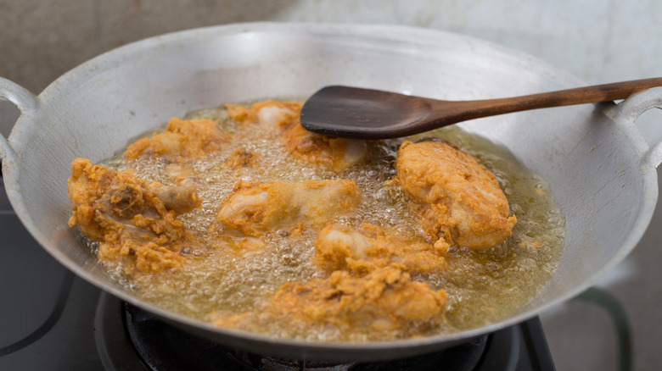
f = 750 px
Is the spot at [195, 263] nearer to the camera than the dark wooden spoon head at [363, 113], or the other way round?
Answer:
Pretty sure it's the spot at [195, 263].
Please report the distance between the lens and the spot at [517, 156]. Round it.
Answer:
Close to 45cm.
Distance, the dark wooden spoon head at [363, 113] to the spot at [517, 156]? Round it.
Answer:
Best guess: 10cm.
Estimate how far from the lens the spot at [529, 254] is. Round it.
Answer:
Looks like 38cm.
